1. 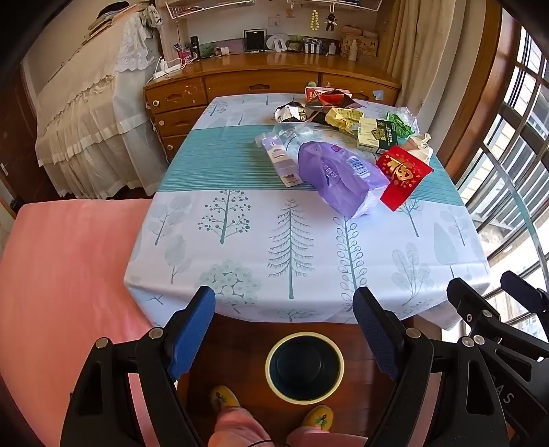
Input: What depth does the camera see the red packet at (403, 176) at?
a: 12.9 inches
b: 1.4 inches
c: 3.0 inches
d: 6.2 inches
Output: a: 12.9 inches
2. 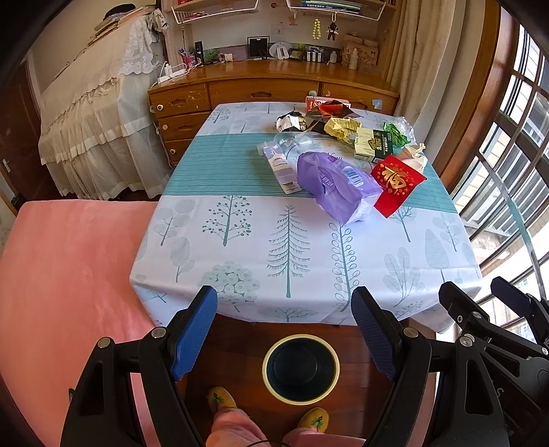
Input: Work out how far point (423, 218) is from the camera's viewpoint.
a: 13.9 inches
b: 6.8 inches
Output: a: 13.9 inches
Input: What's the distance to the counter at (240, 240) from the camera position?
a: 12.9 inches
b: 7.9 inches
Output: a: 12.9 inches
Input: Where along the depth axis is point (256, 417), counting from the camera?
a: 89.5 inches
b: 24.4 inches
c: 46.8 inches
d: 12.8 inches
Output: b: 24.4 inches
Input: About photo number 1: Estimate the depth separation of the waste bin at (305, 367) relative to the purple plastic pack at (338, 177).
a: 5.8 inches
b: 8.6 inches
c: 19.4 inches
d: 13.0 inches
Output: c: 19.4 inches
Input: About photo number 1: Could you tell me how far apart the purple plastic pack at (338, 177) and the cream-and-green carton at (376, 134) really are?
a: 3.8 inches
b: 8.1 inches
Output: b: 8.1 inches
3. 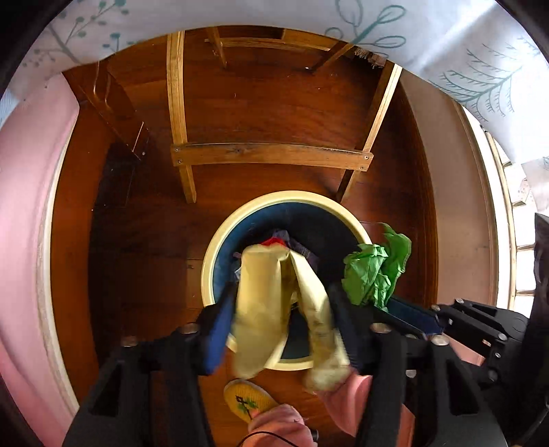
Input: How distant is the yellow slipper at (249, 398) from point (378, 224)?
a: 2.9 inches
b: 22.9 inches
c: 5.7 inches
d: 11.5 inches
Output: b: 22.9 inches
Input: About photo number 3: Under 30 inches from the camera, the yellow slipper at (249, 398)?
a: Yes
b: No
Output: a: Yes
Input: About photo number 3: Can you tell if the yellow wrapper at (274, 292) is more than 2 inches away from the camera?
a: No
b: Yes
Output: b: Yes
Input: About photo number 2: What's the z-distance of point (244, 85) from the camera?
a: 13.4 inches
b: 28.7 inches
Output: b: 28.7 inches
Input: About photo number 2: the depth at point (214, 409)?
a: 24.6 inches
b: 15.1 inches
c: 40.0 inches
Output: a: 24.6 inches
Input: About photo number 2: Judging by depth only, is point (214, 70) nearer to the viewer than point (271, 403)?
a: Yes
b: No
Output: b: No
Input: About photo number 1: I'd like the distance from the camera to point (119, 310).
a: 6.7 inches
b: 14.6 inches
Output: b: 14.6 inches
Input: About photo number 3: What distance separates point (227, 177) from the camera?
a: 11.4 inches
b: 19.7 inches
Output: b: 19.7 inches
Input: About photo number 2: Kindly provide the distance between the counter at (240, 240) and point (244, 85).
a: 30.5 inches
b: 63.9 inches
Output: a: 30.5 inches
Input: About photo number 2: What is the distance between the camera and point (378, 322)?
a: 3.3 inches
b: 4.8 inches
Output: a: 3.3 inches
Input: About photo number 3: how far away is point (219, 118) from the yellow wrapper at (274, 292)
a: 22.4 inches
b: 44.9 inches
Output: a: 22.4 inches
